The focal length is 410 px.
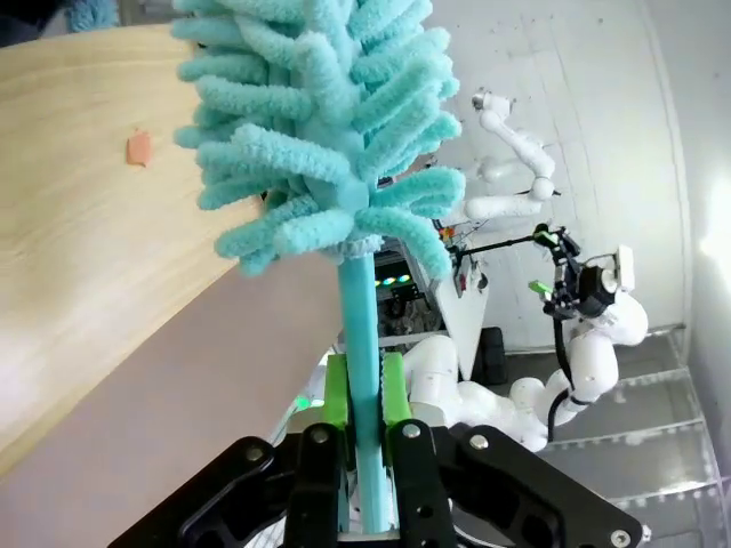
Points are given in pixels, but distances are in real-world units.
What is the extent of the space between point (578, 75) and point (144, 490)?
11.010ft

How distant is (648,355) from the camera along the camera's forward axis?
130.11 inches

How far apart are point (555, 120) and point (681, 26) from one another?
1299mm

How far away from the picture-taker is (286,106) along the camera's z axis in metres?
0.090

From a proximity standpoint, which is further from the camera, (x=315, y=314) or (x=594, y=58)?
(x=594, y=58)

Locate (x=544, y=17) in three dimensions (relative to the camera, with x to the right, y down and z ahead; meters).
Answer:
(1.286, -1.943, 2.439)

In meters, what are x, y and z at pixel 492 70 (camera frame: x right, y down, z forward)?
(0.932, -1.597, 2.776)

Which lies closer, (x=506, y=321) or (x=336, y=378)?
(x=336, y=378)

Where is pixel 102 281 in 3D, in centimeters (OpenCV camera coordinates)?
(-14.7, 0.0, 19.7)

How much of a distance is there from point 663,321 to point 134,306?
4.224 meters

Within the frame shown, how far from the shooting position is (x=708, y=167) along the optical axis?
218.9cm

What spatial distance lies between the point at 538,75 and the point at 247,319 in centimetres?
291.6

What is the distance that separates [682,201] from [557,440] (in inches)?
87.59

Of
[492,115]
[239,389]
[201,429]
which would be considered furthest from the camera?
[492,115]

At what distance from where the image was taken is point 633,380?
10.297 ft

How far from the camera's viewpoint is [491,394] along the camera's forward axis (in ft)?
3.423

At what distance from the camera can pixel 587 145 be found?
9.181 ft

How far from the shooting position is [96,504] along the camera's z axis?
0.414m

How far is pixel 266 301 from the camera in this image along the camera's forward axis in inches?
32.13

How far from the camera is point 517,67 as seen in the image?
2702 millimetres

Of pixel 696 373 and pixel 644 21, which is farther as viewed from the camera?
pixel 696 373

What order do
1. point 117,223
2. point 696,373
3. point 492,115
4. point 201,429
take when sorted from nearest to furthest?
1. point 117,223
2. point 201,429
3. point 492,115
4. point 696,373

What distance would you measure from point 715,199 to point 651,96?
910mm
